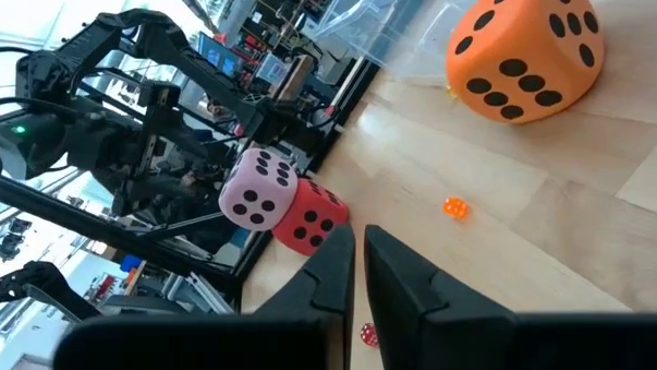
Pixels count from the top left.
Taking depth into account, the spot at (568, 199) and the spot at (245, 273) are 0.663 m apart.
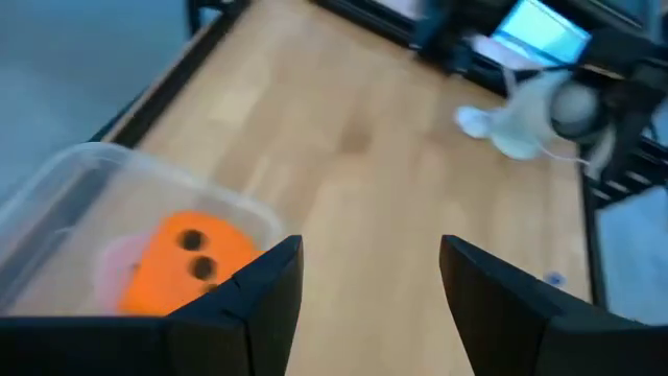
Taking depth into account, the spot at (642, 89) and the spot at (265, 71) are 0.553 m apart.
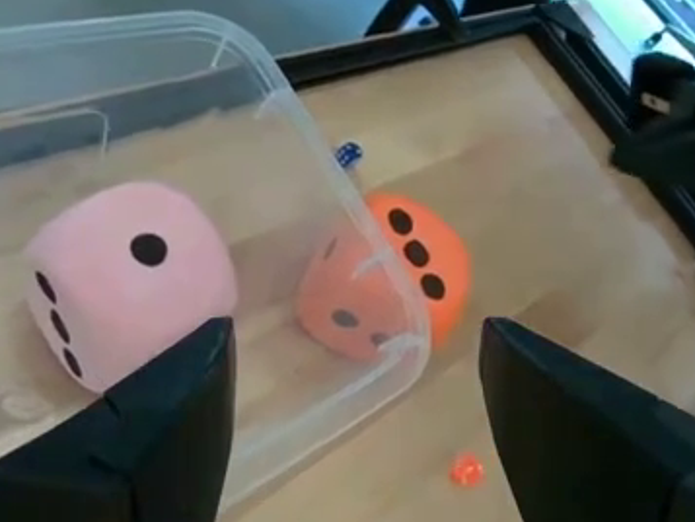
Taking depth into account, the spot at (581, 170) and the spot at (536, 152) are 0.058 m apart.
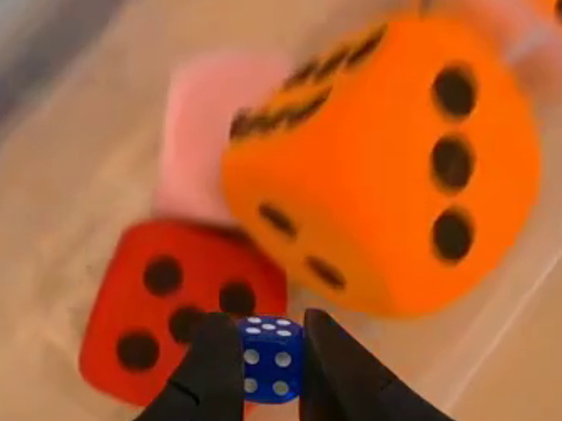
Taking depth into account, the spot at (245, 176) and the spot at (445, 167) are 0.063 m apart.
